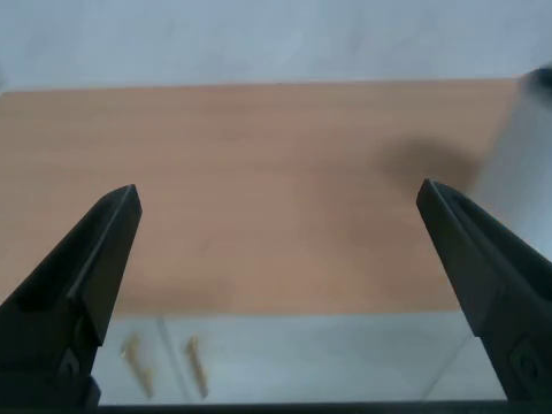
- the point at (336,389) depth value: 0.676 m.
- range to the point at (269,48): 0.839 m.
- extra depth of the point at (522,33) over the point at (312,262): 0.383 m.
